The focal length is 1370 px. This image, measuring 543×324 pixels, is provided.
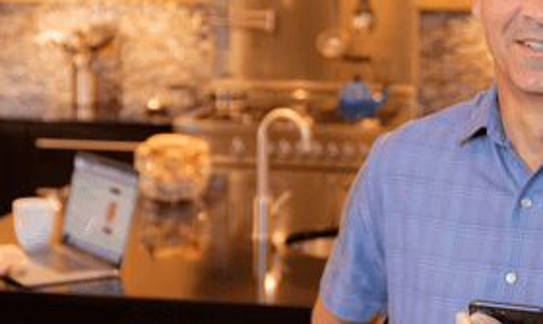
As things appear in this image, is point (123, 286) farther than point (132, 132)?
No

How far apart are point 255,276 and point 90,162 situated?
57 cm

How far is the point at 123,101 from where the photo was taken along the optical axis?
22.9 feet

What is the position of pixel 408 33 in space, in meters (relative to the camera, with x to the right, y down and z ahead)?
(0.66, -0.61, 6.58)

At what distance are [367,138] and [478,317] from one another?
4.57m

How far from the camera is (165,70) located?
695 cm

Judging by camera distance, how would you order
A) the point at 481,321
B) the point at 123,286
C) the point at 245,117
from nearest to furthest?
the point at 481,321, the point at 123,286, the point at 245,117

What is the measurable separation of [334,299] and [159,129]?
4.46 meters

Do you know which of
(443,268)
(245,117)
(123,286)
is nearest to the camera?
(443,268)

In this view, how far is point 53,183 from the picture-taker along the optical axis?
6.43 m

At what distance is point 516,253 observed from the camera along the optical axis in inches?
63.6

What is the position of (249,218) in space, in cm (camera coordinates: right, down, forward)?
(-7, 17, 401)

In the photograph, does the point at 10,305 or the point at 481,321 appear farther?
the point at 10,305

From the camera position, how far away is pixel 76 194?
3605mm

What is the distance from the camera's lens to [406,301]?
171 cm

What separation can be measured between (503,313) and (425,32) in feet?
17.3

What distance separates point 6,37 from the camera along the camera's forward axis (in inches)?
281

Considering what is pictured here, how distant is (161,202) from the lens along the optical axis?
4258mm

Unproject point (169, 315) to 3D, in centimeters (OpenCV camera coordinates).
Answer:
(-23, 35, 313)

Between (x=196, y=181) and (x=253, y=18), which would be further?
(x=253, y=18)

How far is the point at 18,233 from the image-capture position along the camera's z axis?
3569 mm

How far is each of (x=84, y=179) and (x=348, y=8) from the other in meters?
3.26

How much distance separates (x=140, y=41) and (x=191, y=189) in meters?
2.88
